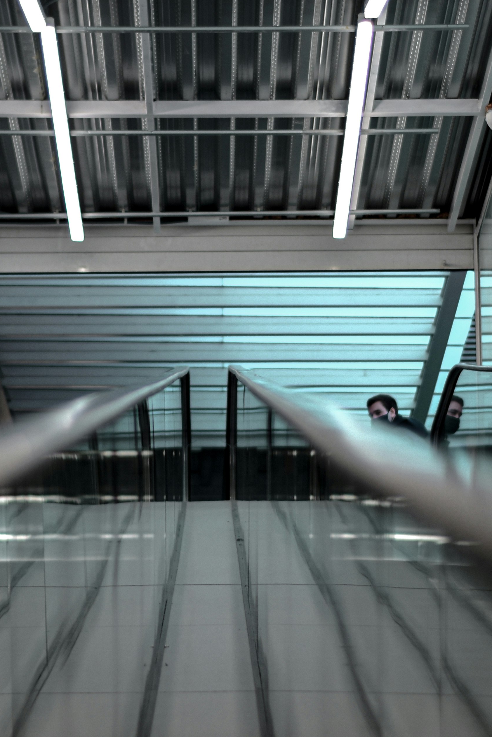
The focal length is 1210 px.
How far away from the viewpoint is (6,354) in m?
17.1

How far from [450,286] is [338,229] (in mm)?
3217

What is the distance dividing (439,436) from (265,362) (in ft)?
34.1

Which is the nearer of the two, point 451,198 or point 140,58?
point 140,58

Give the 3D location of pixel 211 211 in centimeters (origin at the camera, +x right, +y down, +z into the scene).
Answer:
(-41, -189, 1447)

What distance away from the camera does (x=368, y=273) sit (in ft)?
50.6

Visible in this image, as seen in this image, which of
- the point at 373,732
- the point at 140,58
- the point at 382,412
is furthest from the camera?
the point at 140,58

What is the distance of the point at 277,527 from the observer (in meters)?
3.88

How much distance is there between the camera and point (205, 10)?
11.4m

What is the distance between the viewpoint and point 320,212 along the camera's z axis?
14.4 meters

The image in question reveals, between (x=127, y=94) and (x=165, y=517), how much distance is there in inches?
302

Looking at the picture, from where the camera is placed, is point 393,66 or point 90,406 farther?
point 393,66

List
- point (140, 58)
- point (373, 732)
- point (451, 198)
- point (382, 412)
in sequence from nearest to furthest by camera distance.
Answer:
point (373, 732)
point (382, 412)
point (140, 58)
point (451, 198)

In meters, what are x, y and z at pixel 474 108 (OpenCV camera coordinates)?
(2.42, -2.75, 12.73)

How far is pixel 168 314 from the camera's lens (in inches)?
638

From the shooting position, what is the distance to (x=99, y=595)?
10.2ft

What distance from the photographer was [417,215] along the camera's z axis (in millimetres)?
14835

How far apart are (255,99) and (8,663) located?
11.2m

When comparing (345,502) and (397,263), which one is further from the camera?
(397,263)

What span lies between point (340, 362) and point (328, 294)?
1706 mm

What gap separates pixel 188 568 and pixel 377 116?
8.15 m

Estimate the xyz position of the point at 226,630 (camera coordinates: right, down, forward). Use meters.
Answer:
(-0.07, 0.90, 4.28)

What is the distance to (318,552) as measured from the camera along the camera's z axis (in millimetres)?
2867
